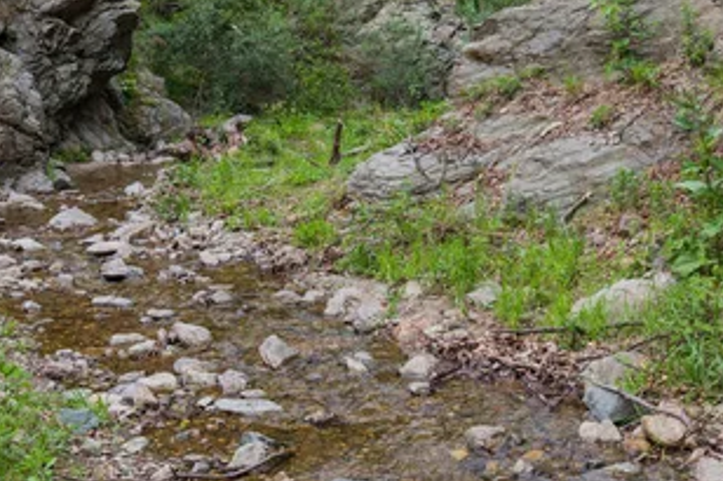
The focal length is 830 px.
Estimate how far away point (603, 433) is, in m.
5.031
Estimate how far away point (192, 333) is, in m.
6.848
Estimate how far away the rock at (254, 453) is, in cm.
483.0
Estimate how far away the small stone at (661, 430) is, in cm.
487.1
